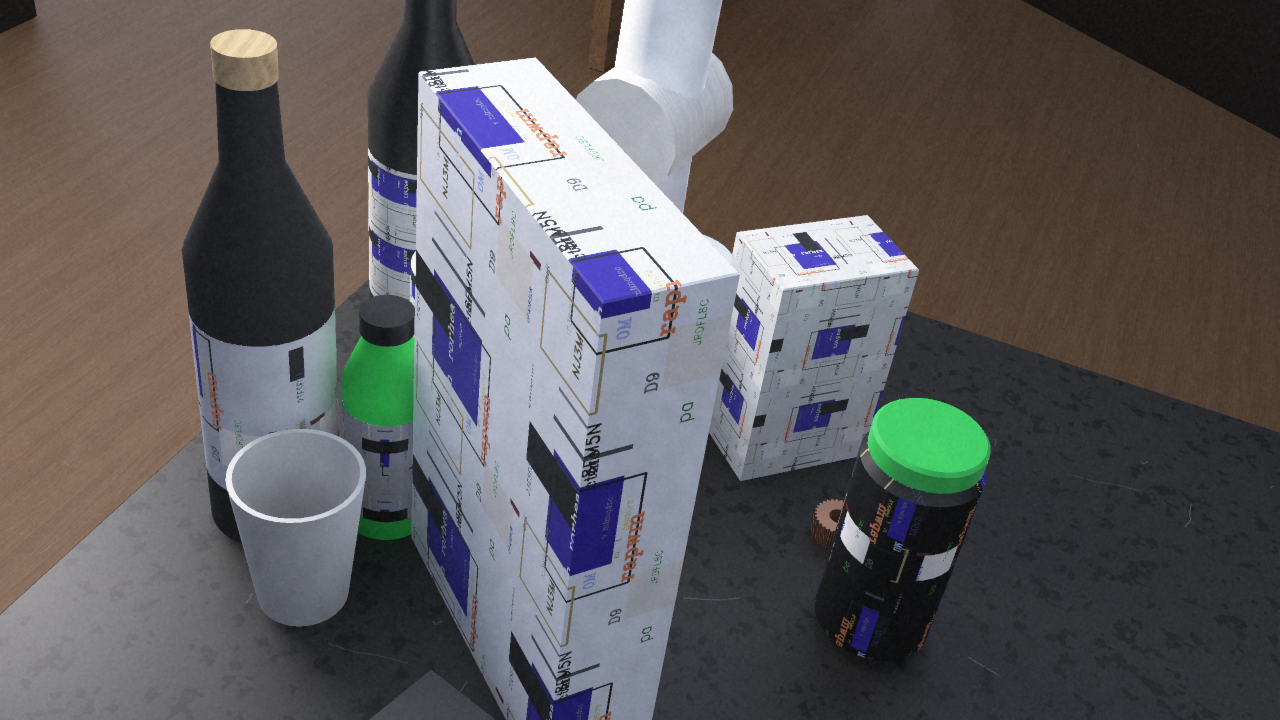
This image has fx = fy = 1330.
Operator: Of the two, the cup at (298, 549) and the spot at (744, 403), which one is farther back? Answer in a sentence.
Robot: The spot at (744, 403), it's more distant.
Operator: Compute the depth difference, the spot at (1013, 351) minus the jar at (901, 527). Tell me briefly.
Robot: About 327 mm.
Operator: Distance of the bottle at (382, 413) from the lens? Tell me briefly.
Robot: Estimated at 735 mm.
Operator: Estimate the distance from the camera to the spot at (379, 235). Tell me briefly.
Robot: Maybe 880 mm.
